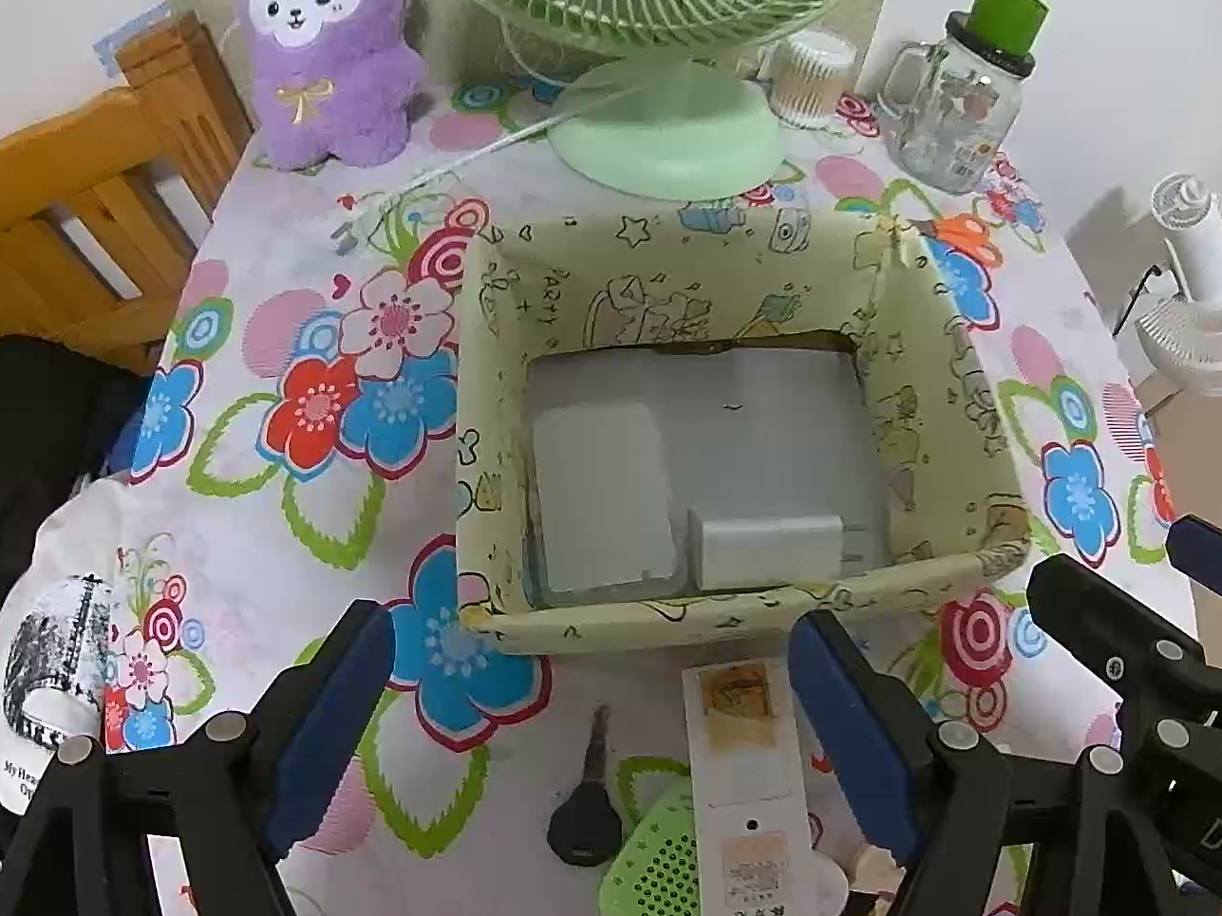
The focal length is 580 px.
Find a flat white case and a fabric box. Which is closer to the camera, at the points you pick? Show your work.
Flat white case: at (601, 493), depth: about 23.4 cm
Fabric box: at (943, 379), depth: about 20.7 cm
Comparison: 20.7 < 23.4
Closer to the camera: fabric box
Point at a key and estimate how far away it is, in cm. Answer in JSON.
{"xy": [582, 806], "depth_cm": 21.5}
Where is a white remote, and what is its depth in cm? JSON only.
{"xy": [743, 787], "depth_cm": 19.2}
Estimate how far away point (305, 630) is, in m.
0.25
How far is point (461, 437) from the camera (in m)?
0.18
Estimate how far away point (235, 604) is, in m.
0.25
